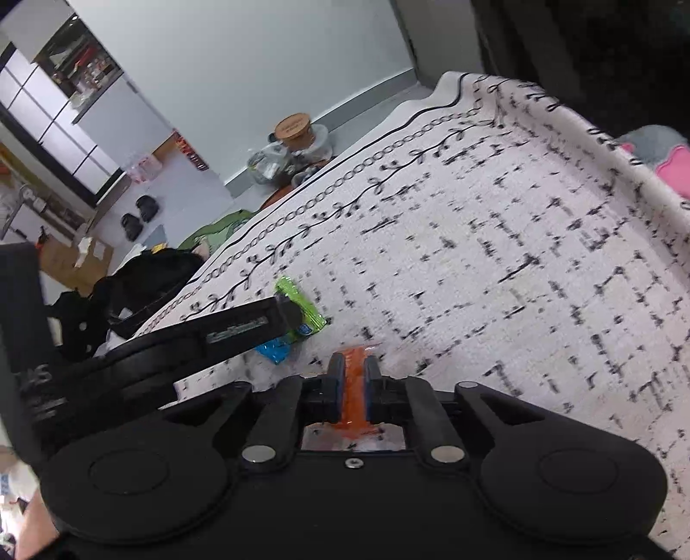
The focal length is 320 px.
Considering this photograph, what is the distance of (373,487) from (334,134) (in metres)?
1.256

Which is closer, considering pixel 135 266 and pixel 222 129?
pixel 135 266

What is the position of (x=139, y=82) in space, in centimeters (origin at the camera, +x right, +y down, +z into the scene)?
(-71.6, -67.2, 73.2)

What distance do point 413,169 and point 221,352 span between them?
19.8 centimetres

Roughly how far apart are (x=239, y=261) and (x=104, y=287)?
1268 mm

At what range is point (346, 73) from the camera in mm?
1029

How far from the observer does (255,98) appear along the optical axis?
975 mm

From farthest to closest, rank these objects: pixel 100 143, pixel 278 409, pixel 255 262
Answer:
pixel 100 143 → pixel 255 262 → pixel 278 409

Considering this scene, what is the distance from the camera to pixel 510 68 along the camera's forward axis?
0.740 ft

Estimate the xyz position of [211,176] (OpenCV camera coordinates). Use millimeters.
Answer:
(-679, -506, 1361)

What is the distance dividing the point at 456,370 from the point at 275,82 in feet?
3.771

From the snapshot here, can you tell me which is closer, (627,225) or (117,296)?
(627,225)

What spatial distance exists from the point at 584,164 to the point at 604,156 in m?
0.026

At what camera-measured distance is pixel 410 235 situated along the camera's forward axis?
0.718ft

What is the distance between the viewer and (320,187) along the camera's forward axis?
11.18 inches

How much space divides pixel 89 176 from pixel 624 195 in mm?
3285

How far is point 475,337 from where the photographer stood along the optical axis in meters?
0.169

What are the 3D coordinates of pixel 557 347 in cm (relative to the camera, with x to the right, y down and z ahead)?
(11.1, 3.5, 14.8)

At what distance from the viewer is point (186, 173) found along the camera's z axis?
1.522 metres

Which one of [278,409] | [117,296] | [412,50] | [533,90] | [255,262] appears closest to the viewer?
[278,409]

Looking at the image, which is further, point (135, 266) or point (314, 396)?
point (135, 266)

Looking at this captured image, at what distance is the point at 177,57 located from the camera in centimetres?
73.6

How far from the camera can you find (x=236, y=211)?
1139 millimetres
